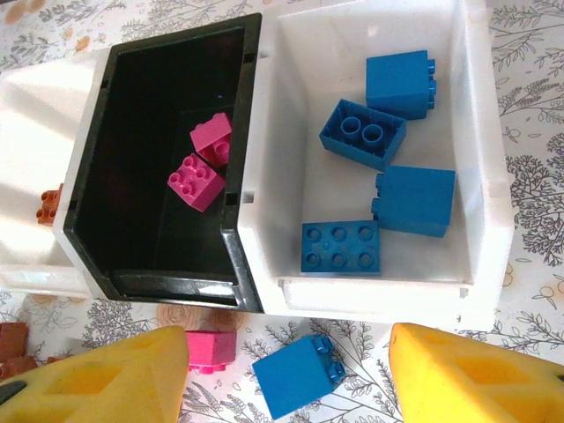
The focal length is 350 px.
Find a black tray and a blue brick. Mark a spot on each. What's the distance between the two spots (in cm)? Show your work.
Black tray: pixel (176, 44), depth ≈ 23.2 cm
Blue brick: pixel (295, 374), depth ≈ 18.9 cm
Difference across the image ≈ 21.9 cm
Depth difference = 23.2 − 18.9 = 4.3 cm
Distance = √(difference across the image² + depth difference²) = √(21.9² + 4.3²) = 22.3 cm
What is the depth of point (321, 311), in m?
0.192
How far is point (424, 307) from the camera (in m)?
0.172
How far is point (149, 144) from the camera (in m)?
0.271
